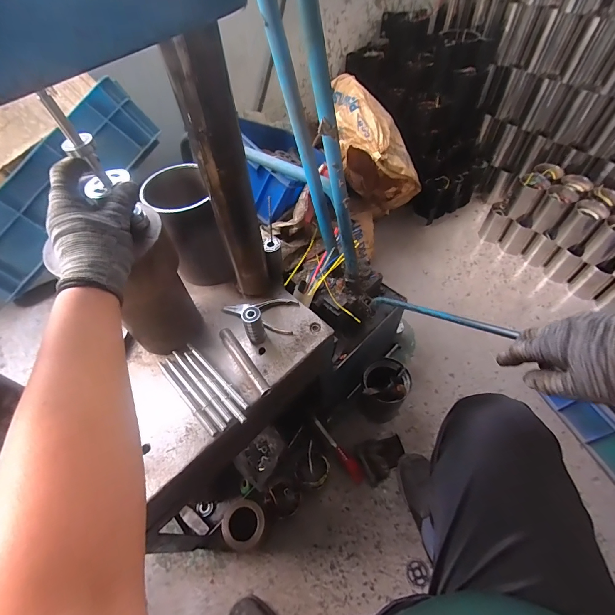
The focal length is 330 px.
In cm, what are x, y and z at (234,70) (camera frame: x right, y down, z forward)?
(-21.6, -70.2, 97.2)

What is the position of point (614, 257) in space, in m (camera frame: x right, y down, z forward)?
(0.971, -0.160, 1.037)

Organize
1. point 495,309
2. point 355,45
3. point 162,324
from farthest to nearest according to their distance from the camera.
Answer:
point 355,45, point 495,309, point 162,324

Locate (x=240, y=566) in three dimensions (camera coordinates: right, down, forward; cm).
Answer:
(-15.1, 58.7, 74.3)

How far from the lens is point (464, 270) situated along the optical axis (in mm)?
1228

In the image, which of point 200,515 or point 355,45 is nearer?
point 200,515

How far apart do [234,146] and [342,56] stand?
3.737ft

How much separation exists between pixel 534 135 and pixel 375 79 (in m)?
0.630

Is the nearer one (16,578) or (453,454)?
(16,578)

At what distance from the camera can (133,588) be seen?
0.218 metres

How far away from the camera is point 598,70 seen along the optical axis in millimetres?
1031

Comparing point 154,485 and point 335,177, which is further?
point 335,177

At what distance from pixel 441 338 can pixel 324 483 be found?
56.3 cm

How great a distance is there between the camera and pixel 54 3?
209 millimetres

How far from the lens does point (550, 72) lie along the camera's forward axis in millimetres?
1114

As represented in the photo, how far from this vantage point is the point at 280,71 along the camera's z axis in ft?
1.570

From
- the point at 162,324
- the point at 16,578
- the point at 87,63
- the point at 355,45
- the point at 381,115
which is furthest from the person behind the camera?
the point at 355,45

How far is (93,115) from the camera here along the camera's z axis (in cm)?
56.4

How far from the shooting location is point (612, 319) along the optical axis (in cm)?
33.1

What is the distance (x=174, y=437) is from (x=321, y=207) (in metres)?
0.473

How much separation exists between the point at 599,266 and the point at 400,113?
0.858m

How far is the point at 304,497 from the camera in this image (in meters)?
0.800

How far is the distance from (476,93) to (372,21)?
49.6 cm
